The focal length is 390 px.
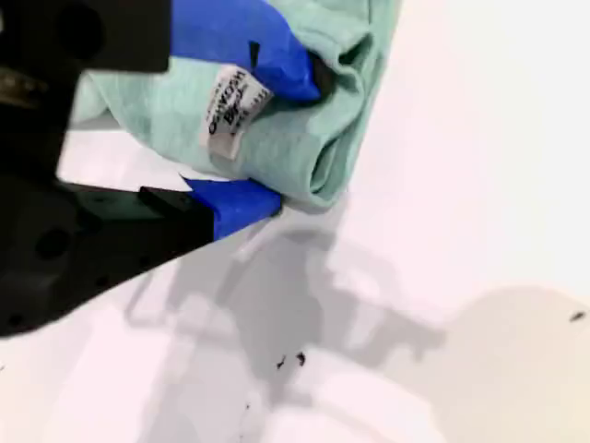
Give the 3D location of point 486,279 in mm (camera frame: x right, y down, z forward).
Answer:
(36, 15, 84)

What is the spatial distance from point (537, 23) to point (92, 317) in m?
0.175

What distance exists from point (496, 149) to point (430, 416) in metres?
0.065

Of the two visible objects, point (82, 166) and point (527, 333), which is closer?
point (527, 333)

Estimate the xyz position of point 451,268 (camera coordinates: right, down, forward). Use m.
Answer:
(0.030, 0.013, 0.088)

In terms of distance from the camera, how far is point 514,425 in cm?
8.0

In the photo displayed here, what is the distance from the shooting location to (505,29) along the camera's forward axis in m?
0.087

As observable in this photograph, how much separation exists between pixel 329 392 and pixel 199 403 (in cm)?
4.8

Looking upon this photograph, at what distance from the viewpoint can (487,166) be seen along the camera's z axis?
87 mm

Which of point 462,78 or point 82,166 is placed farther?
point 82,166

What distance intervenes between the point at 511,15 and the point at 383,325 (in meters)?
0.081

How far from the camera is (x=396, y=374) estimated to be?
9.3 centimetres

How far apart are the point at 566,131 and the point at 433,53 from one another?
3.5cm

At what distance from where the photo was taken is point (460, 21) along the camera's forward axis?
0.092 m

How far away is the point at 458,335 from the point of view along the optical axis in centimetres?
8.6

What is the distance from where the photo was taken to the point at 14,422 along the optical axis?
0.181 m

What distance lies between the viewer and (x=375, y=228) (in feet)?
0.326

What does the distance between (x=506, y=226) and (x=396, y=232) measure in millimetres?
24

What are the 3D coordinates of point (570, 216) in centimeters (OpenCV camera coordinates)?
(4.9, 0.1, 7.8)

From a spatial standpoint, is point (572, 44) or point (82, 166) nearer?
point (572, 44)

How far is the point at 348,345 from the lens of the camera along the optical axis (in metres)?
0.100
